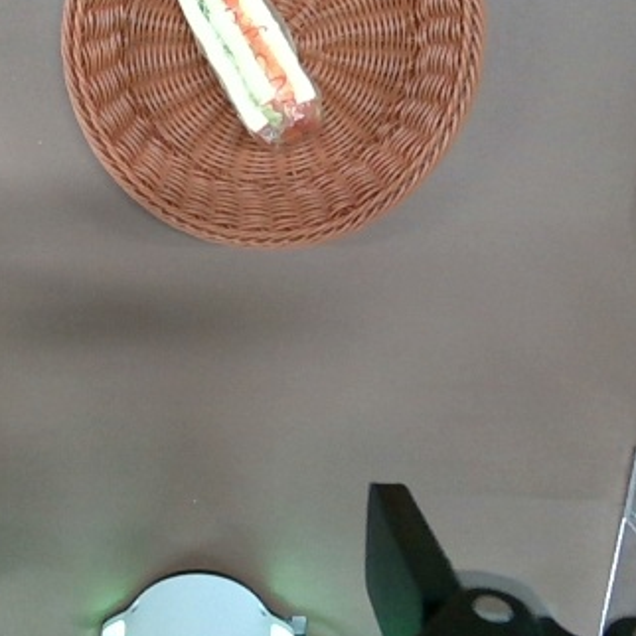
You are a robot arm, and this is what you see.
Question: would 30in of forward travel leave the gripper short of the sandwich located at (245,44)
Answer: No

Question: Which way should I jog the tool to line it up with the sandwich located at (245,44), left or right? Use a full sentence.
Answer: With respect to the fingers, the sandwich located at (245,44) is located on the right.

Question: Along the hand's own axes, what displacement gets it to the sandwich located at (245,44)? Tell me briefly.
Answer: Move the gripper 1.6in to the right, 5.0in up and 14.0in forward.

